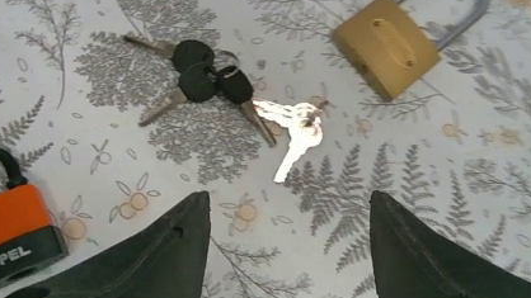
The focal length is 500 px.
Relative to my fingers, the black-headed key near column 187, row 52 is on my left.
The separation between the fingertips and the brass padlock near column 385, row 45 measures 0.187m.
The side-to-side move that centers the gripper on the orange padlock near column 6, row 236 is 0.139m left.
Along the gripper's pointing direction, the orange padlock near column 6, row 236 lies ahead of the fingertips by 0.038m.
